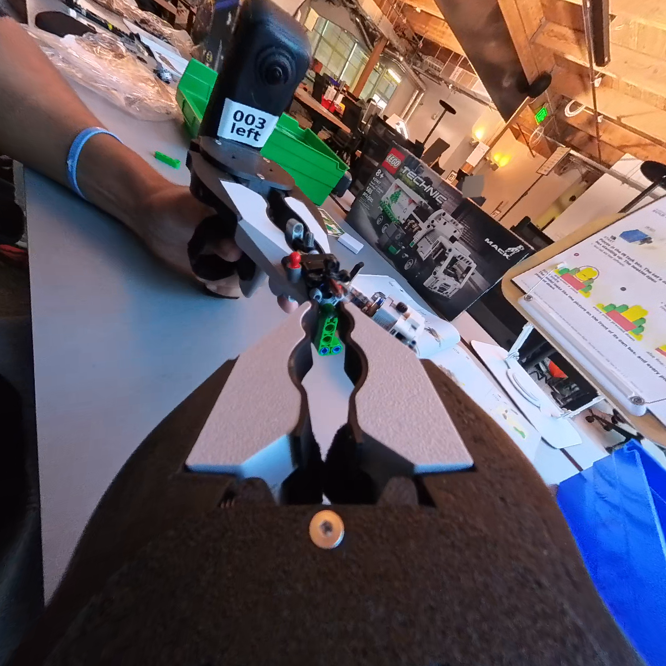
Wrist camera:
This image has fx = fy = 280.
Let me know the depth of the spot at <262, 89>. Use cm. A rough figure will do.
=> 19 centimetres
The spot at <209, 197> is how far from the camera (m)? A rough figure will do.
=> 0.17 metres
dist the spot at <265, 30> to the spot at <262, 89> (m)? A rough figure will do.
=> 0.03 metres
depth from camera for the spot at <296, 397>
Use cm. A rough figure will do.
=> 8 centimetres
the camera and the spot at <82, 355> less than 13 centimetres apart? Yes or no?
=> no
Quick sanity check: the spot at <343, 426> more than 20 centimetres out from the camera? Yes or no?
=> yes
